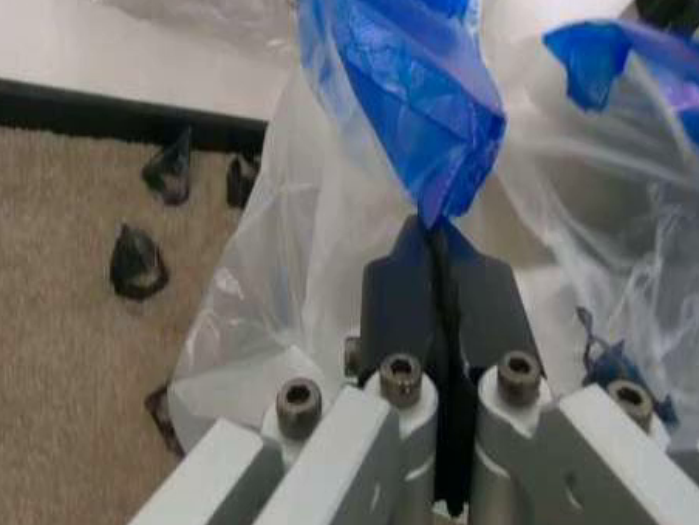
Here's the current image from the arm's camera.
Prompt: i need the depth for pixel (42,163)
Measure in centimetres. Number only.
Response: 55.3

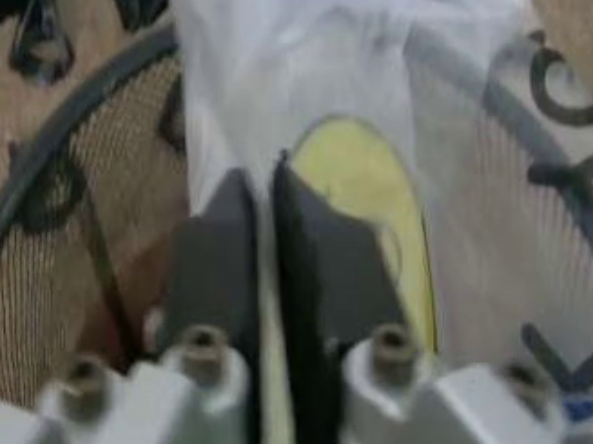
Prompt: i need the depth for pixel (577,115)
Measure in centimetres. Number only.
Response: 22.2

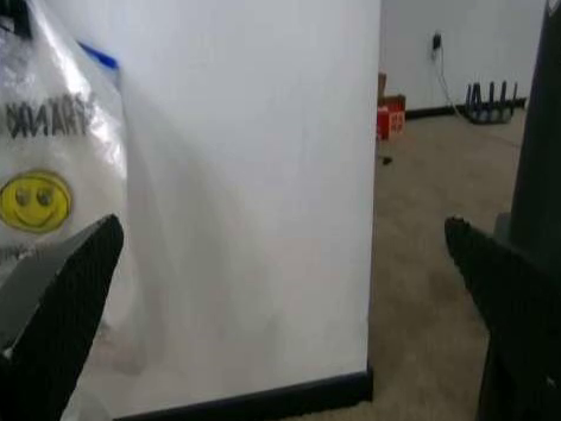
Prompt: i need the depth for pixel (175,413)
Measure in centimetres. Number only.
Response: 66.4

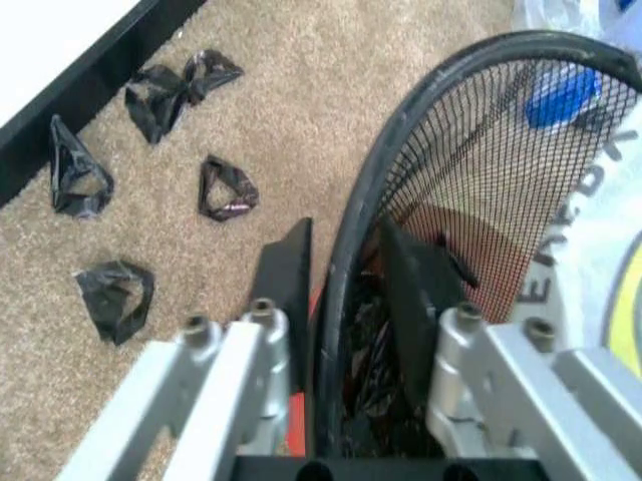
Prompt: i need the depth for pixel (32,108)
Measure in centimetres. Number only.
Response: 28.6

